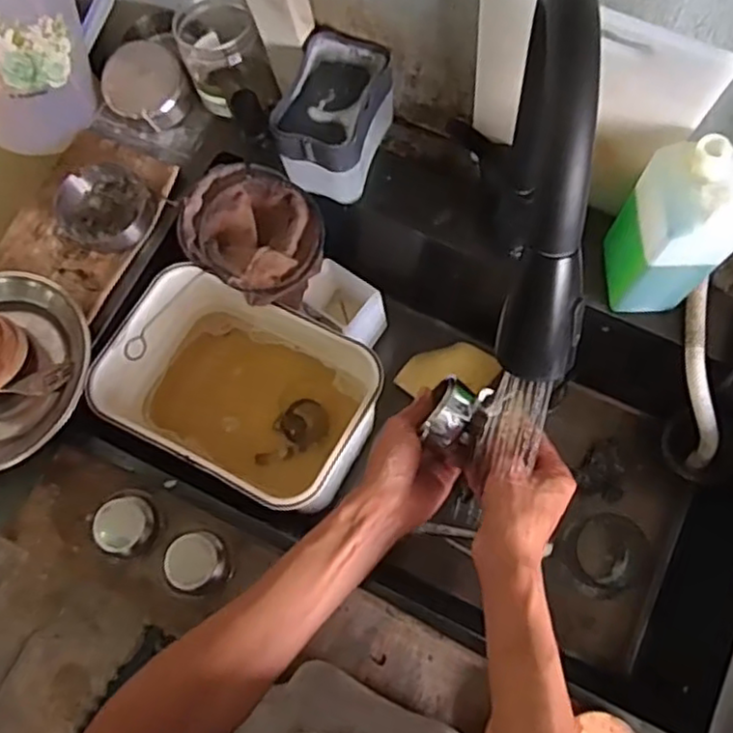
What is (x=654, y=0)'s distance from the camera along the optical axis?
1.611 feet

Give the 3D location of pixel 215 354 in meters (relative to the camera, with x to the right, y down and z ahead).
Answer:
(-0.191, -0.016, 0.867)

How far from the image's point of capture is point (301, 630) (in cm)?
52.7

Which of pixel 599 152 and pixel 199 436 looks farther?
pixel 199 436

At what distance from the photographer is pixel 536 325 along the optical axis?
406 millimetres

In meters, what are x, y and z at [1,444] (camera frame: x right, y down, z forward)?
(-0.369, 0.078, 0.702)

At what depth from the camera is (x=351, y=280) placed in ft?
3.072

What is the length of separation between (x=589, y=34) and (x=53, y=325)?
61.3 centimetres

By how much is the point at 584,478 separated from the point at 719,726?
32.6 centimetres

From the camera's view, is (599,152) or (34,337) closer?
(599,152)

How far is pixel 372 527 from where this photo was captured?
0.557m

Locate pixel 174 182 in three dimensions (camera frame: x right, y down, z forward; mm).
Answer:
(-220, -214, 779)

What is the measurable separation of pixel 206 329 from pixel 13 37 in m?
0.367

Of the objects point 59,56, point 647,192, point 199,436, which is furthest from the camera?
point 199,436

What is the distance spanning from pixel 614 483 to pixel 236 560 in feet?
1.583

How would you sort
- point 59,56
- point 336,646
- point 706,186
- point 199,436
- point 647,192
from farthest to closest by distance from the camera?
point 199,436 > point 59,56 > point 336,646 > point 647,192 > point 706,186

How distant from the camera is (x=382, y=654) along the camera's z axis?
0.624 m

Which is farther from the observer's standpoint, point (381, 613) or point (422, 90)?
point (422, 90)

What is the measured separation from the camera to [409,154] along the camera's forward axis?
78.2 cm

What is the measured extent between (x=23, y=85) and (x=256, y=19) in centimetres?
26.4

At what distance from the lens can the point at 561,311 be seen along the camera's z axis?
394mm

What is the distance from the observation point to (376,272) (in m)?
0.961

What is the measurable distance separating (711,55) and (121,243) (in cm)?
60.4
